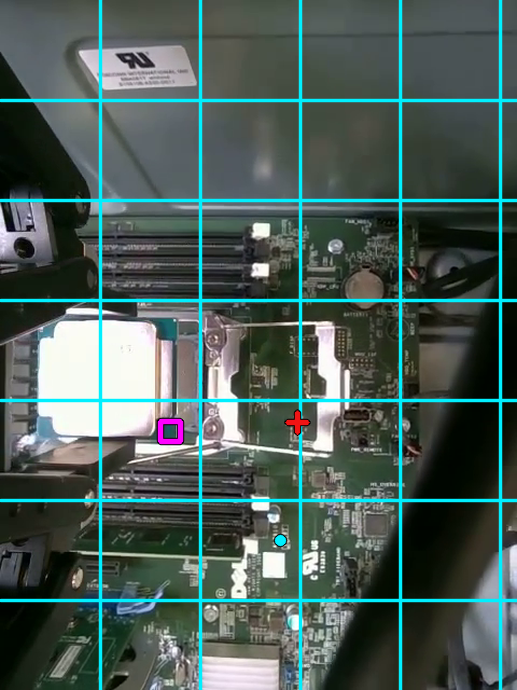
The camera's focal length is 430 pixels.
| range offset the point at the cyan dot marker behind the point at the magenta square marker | 5.8 cm |
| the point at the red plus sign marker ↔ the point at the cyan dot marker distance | 6.3 cm |
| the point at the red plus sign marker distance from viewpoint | 22.5 cm |
